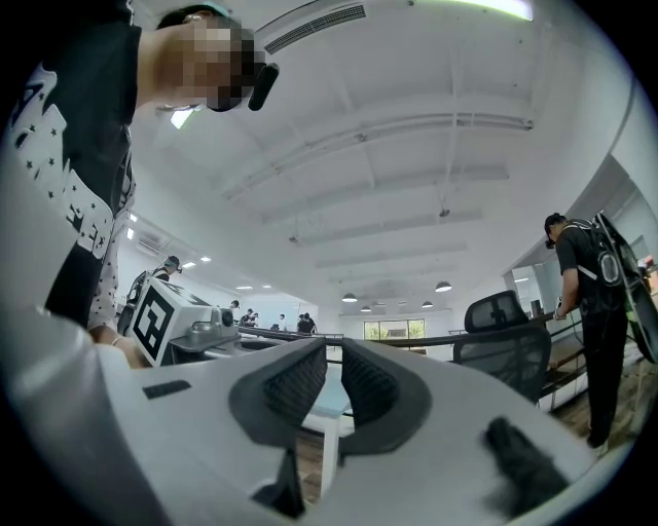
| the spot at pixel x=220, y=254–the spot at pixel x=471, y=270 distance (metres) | 7.1 |
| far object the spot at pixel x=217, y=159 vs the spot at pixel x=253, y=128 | spot at pixel x=217, y=159 |
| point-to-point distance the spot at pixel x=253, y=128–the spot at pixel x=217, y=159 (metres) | 1.0 |
